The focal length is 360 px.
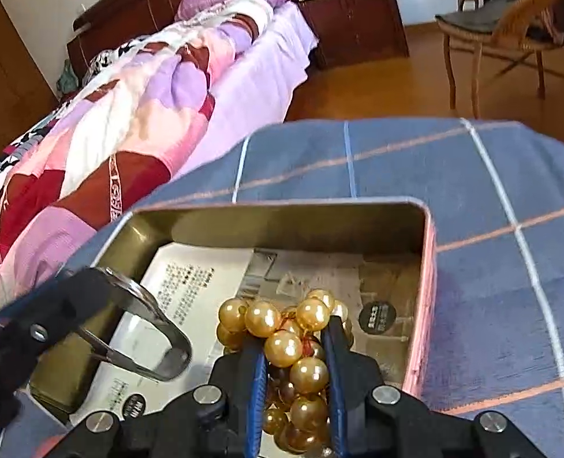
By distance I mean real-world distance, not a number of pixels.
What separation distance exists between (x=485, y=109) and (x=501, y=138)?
1.23m

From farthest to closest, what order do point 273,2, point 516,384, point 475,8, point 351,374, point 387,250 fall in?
point 273,2, point 475,8, point 387,250, point 516,384, point 351,374

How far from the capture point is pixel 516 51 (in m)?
0.71

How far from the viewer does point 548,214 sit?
152mm

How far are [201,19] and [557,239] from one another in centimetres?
176.9

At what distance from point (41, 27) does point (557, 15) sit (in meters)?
3.60

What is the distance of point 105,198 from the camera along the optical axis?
21.84 inches

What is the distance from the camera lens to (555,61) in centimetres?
92.6

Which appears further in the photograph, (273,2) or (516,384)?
(273,2)

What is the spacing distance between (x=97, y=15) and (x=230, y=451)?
9.645 feet

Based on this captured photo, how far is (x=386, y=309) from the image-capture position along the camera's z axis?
161mm

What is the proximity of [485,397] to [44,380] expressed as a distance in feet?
0.76

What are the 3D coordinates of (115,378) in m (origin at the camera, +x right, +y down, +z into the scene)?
(-0.104, 0.092, 0.190)

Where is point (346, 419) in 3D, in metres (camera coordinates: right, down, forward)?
(0.014, 0.043, 0.071)

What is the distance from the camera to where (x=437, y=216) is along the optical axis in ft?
0.62

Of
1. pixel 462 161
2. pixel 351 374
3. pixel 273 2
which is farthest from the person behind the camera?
pixel 273 2

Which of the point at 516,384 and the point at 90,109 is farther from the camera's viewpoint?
the point at 90,109

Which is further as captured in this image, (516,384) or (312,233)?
(312,233)

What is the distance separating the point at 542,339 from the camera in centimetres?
11.8

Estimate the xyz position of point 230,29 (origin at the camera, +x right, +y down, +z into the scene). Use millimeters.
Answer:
(-191, -724, 1137)

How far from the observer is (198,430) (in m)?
0.07

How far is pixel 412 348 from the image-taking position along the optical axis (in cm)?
10.4

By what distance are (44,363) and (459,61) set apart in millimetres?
1819
